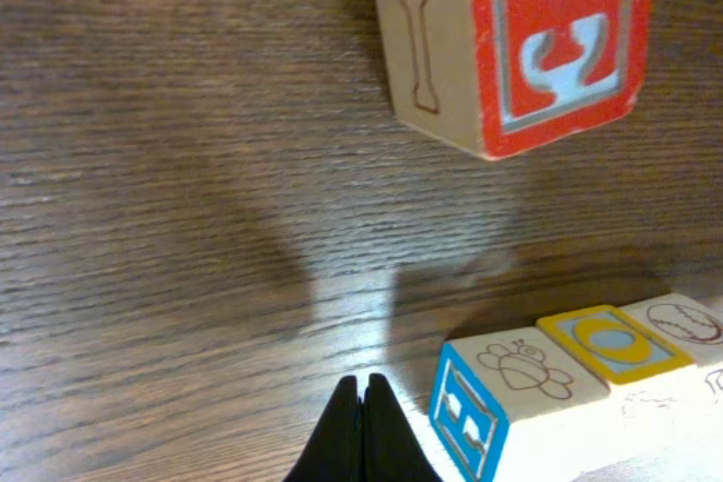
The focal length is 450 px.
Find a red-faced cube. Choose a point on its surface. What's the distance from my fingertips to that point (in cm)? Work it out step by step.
Where the fingertips would meet: at (362, 398), depth: about 9.5 cm
Red-faced cube: at (518, 61), depth: about 6.1 cm
Forward = object depth - fingertip depth = 6.1 - 9.5 = -3.4 cm
Right of the fingertips: about 2.2 cm
Down from the fingertips: about -5.8 cm
Total distance = sqrt(forward^2 + right^2 + down^2) = sqrt((-3.4)^2 + 2.2^2 + (-5.8)^2) = 7.1 cm
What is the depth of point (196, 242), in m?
0.09
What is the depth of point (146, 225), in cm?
8.3
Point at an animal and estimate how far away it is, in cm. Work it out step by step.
Position in the image: (518, 362)
Edges: (496, 344), (559, 398)
Span in the image = sqrt((559 - 496)^2 + (398 - 344)^2) = 83 px
True span: about 2.1 cm
Distance = focal length * true span / span in the image = 450 * 2.1 / 83 = 11.4 cm
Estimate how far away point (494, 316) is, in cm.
12.7
